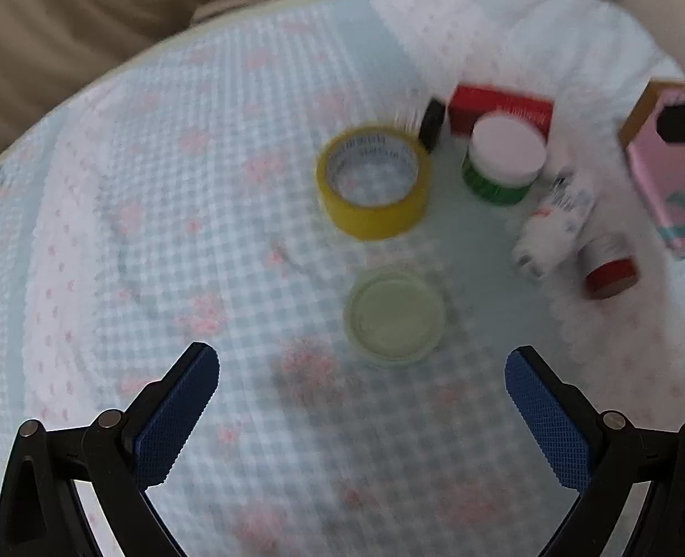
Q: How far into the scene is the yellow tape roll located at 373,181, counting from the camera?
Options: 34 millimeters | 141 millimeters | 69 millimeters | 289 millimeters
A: 289 millimeters
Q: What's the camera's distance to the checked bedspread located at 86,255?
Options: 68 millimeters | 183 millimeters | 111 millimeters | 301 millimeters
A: 301 millimeters
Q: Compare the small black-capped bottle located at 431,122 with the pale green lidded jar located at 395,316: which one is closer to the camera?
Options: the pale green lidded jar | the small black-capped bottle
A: the pale green lidded jar
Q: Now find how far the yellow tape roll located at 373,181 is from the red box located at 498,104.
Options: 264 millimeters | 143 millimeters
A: 143 millimeters
